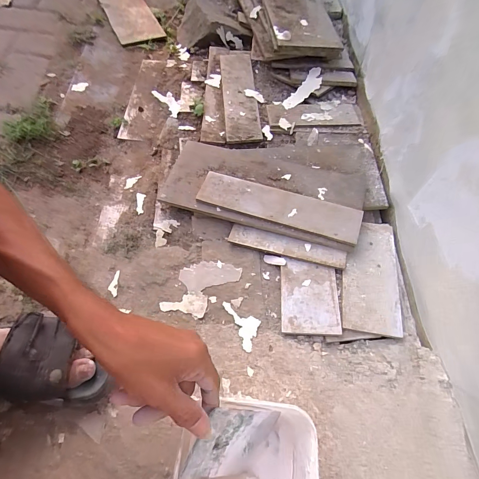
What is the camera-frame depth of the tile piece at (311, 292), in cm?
48.0
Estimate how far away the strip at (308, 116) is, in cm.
67.4
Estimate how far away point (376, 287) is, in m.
0.492
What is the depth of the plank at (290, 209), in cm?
53.2
